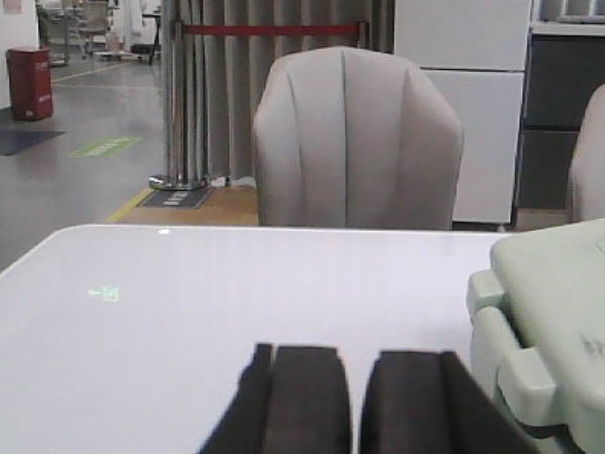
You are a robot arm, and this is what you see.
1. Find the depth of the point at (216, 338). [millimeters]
628
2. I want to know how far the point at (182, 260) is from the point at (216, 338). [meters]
0.204
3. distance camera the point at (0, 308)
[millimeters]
694
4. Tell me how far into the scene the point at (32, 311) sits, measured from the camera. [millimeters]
686
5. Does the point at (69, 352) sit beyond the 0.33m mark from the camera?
yes
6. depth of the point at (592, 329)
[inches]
15.6
